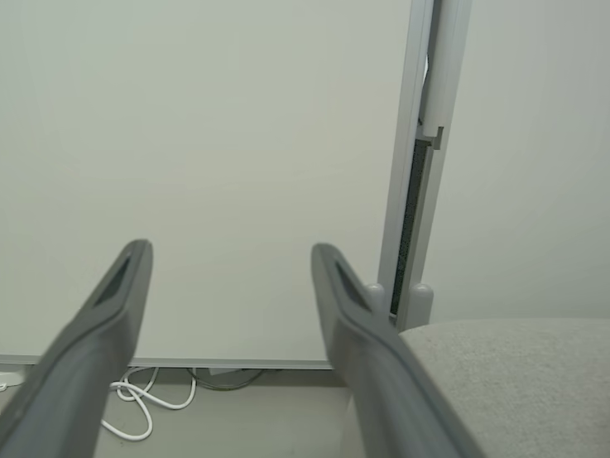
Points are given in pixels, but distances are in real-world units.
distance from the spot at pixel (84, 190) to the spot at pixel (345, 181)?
41.0 centimetres.
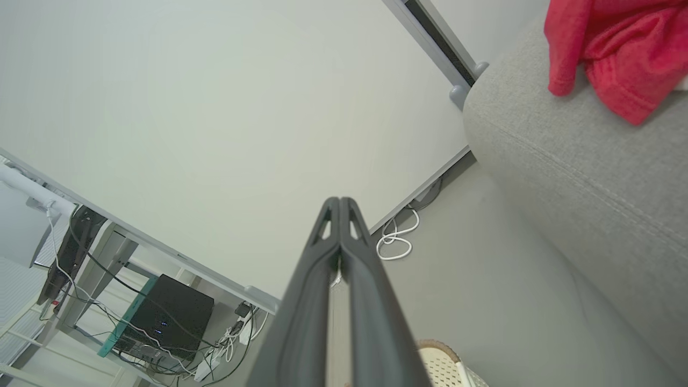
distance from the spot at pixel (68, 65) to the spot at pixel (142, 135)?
21.9 centimetres.
